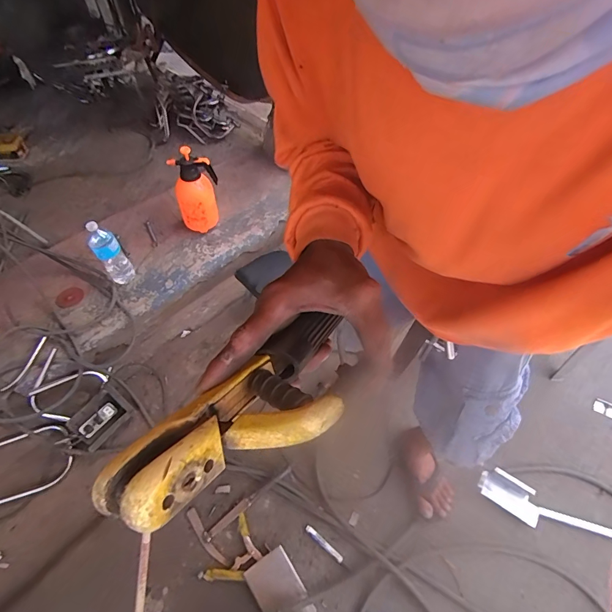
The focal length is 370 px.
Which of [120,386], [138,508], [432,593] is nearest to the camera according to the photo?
[138,508]

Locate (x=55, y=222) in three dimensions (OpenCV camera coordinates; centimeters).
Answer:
(-100.2, -33.5, 148.8)

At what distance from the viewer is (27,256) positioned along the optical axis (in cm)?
136.3

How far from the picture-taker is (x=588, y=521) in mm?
930

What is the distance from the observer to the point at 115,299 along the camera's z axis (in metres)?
1.259

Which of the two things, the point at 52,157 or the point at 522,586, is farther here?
the point at 52,157

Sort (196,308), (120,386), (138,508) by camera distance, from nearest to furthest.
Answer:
(138,508) → (120,386) → (196,308)

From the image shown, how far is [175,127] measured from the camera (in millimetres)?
1805

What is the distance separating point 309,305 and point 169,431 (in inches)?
4.93

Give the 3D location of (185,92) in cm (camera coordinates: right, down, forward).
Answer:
(-58.4, -103.3, 179.5)

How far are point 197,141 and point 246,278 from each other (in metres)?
0.973

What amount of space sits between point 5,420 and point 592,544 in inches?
62.59

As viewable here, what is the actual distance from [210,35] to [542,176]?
2246 millimetres

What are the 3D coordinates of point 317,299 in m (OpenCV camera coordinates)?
(0.008, -0.005, 0.272)

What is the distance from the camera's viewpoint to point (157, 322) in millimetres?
1304

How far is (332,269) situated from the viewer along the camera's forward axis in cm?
28.6

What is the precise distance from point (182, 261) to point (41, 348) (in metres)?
0.513

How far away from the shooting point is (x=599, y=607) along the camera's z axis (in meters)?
0.850

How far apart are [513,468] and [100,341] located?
4.245 feet

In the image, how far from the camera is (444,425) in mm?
669

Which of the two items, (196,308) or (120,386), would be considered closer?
(120,386)

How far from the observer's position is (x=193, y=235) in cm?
143.1

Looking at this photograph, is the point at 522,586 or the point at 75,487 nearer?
the point at 522,586
